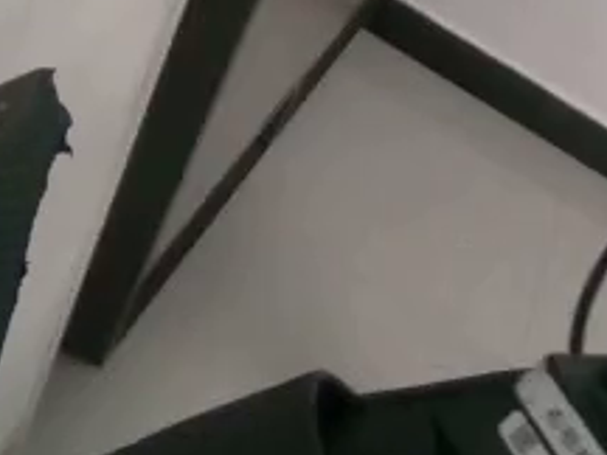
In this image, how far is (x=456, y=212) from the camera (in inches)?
44.68

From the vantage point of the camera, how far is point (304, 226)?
101.6 centimetres

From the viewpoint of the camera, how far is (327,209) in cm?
104.5

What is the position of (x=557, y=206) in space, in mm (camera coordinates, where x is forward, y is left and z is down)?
(1227, -340, -30)

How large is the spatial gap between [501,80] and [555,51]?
0.265ft

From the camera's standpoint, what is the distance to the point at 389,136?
3.799ft

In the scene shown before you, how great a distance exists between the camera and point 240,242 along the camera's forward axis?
95.8cm

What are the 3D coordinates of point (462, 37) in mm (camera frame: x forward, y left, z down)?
(1184, -207, -251)

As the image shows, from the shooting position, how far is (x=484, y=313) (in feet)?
3.484

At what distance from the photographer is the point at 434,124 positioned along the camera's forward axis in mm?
1211

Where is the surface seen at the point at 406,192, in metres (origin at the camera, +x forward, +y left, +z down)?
(1.115, -0.123, -0.045)

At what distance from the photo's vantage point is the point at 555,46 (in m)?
1.150

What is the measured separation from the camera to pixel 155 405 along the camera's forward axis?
0.803 m
